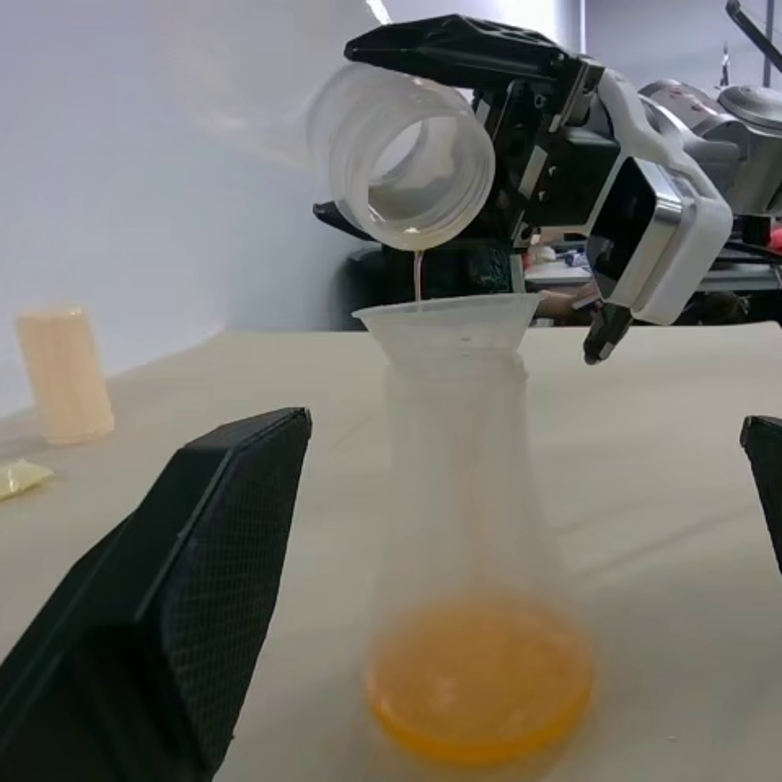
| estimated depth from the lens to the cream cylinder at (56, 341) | 50cm |
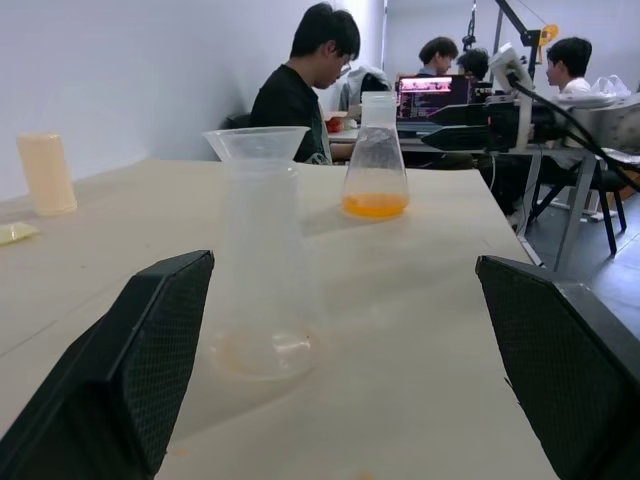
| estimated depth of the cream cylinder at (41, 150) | 49cm |
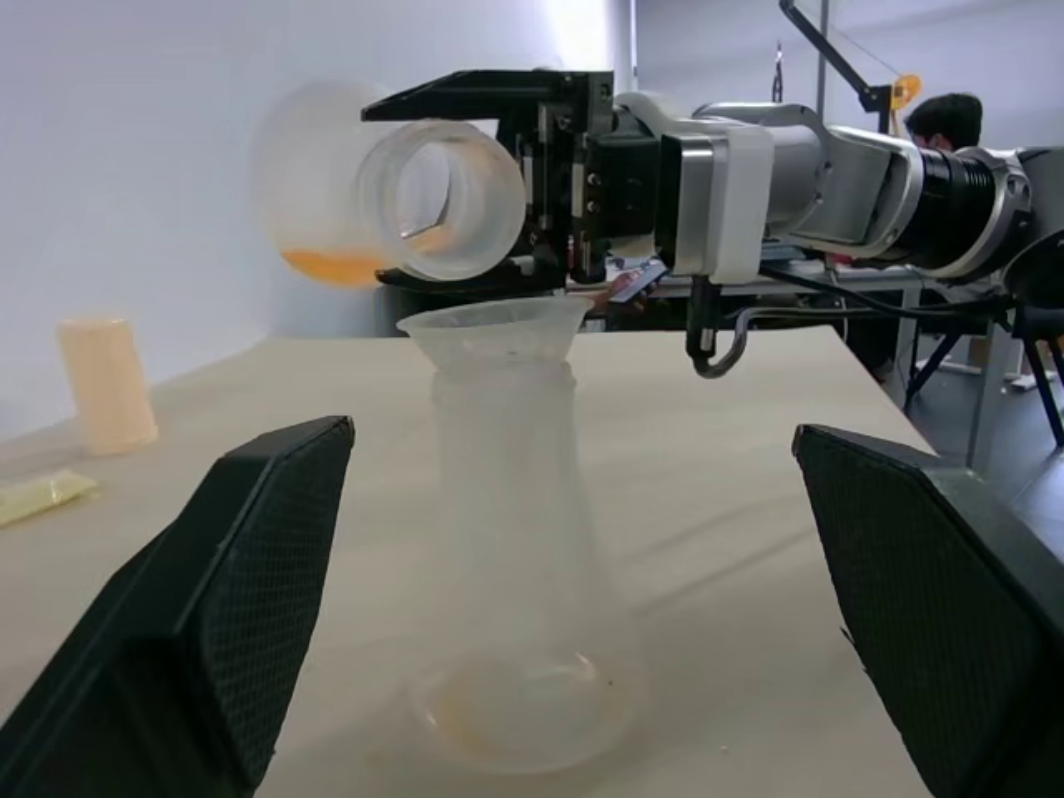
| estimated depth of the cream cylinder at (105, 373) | 50cm |
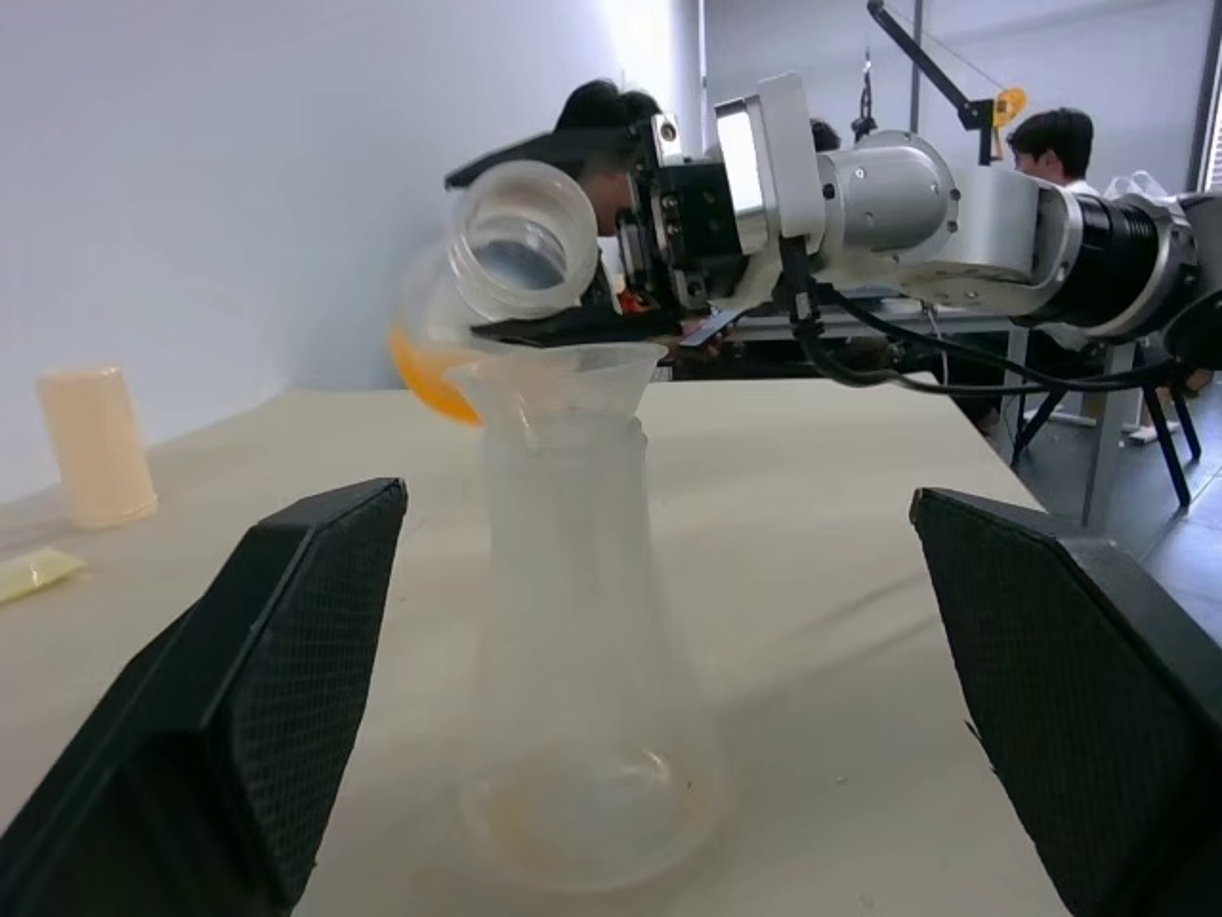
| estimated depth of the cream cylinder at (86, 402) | 49cm |
